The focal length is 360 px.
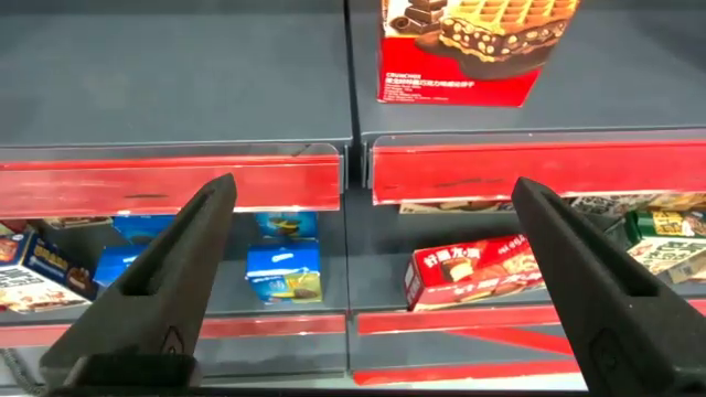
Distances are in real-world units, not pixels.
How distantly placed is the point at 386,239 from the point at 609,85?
43.2 cm

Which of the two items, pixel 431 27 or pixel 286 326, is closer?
pixel 431 27

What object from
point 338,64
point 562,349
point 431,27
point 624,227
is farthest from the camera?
point 562,349

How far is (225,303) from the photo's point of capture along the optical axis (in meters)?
0.572

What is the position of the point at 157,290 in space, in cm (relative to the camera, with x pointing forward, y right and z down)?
(7.8, -4.2, 2.0)

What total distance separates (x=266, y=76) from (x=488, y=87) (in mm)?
150

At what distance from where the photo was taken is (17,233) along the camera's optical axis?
46.9cm

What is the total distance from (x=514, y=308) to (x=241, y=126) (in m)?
0.533

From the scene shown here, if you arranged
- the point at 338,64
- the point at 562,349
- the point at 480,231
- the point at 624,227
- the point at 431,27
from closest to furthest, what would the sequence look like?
the point at 431,27
the point at 338,64
the point at 624,227
the point at 480,231
the point at 562,349

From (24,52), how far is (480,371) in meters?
1.020

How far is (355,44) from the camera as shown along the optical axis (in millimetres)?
271

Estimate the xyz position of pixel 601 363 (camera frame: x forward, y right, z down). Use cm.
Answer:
(7.9, 5.6, 3.7)

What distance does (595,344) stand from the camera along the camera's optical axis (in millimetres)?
82

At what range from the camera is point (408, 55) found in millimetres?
206

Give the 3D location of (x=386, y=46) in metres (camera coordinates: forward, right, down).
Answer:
(0.202, 0.020, -0.086)

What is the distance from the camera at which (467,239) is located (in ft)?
2.076

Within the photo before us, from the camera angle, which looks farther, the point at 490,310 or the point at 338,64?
the point at 490,310

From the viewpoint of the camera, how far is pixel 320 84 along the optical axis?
250mm

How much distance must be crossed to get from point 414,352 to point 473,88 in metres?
0.781

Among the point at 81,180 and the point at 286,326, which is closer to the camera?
the point at 81,180

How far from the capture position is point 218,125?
0.229 m

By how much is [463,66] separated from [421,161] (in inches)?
2.41

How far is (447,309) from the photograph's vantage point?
57.9 centimetres
